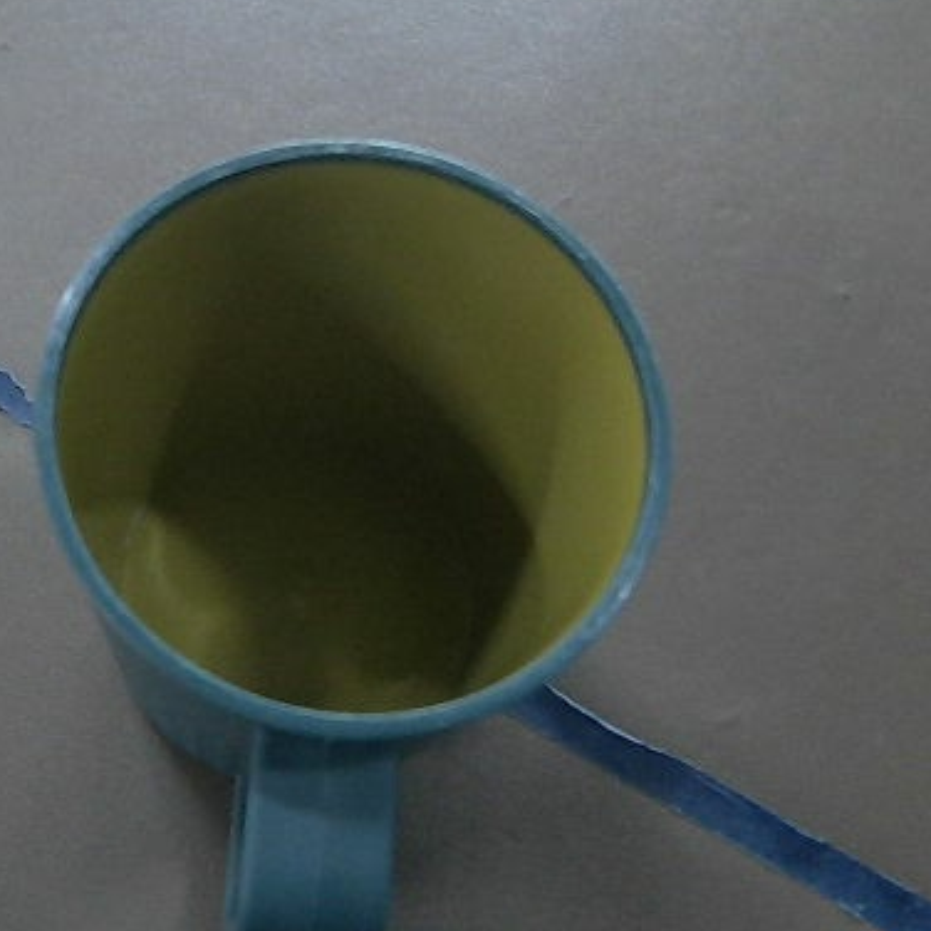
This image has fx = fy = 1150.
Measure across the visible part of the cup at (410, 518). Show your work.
Physical size: about 7.8 cm
Endpoints: (113, 640), (665, 414)
Size in the image = sqrt((665 - 113)^2 + (640 - 414)^2) = 596 px
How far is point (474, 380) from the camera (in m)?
0.202
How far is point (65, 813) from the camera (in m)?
0.215
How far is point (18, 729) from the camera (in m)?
0.220
